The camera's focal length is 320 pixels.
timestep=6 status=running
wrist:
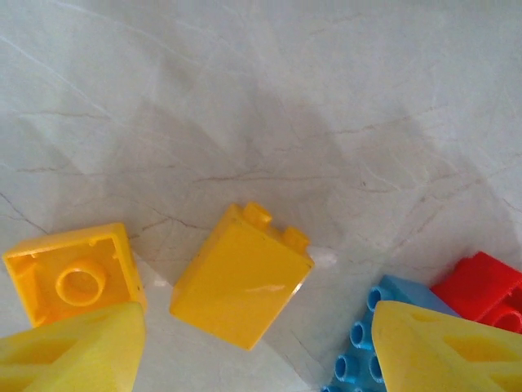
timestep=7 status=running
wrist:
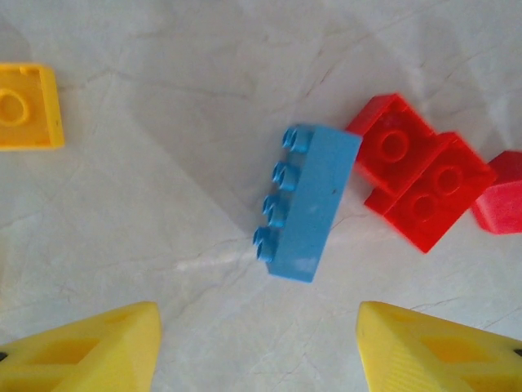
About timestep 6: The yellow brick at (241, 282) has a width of 3.3 cm.
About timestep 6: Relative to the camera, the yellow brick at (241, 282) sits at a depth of 10.1 cm.
